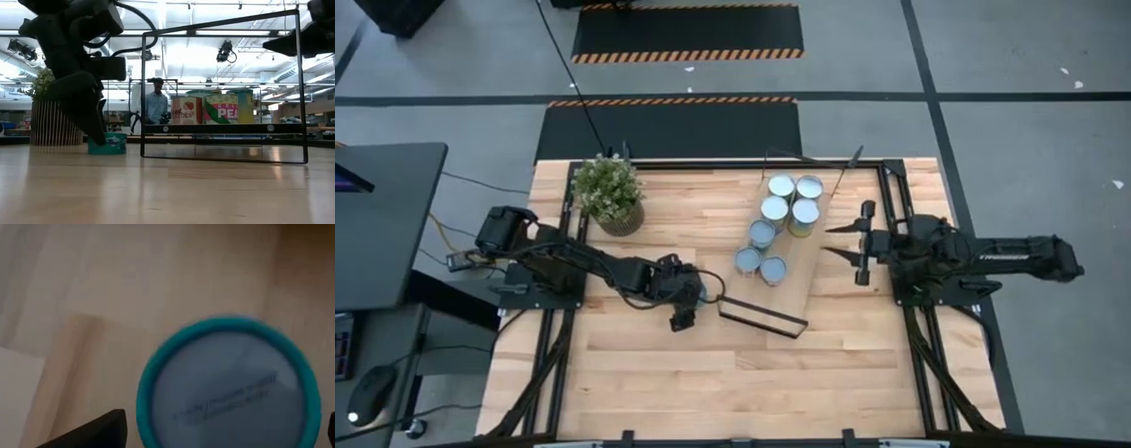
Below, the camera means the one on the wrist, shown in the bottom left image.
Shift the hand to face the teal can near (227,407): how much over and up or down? Left by 0.4 cm, then up by 1.1 cm.
